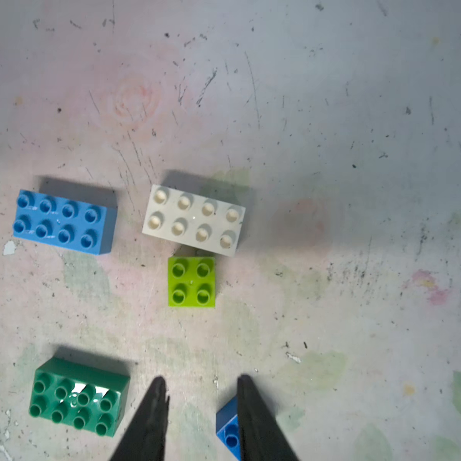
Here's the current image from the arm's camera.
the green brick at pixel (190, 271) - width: 3.1 centimetres
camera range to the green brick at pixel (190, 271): 17.6 centimetres
